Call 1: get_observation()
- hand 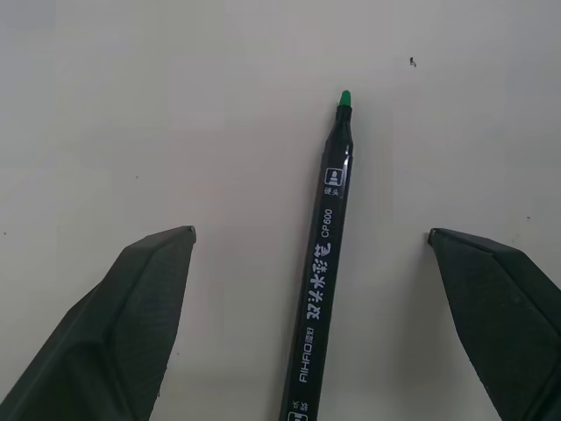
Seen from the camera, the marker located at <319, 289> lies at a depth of 0.103 metres.
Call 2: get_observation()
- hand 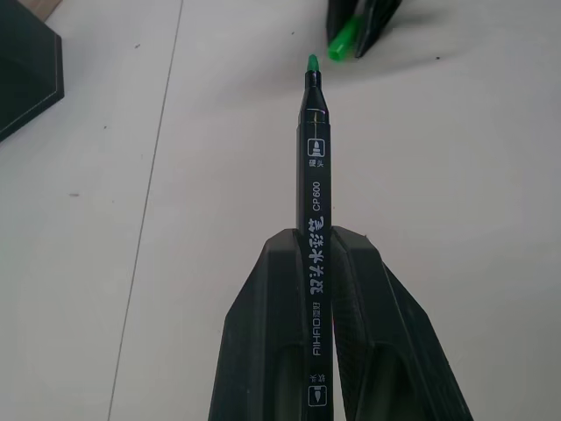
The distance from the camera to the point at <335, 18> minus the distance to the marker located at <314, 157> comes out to 0.134 metres.
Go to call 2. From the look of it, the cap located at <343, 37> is 0.231 metres from the camera.
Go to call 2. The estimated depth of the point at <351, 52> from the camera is 0.241 metres.
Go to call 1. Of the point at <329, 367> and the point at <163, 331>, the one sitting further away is the point at <329, 367>.
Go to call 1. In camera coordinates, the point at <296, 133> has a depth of 0.120 metres.
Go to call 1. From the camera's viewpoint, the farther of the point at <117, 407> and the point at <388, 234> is the point at <388, 234>.
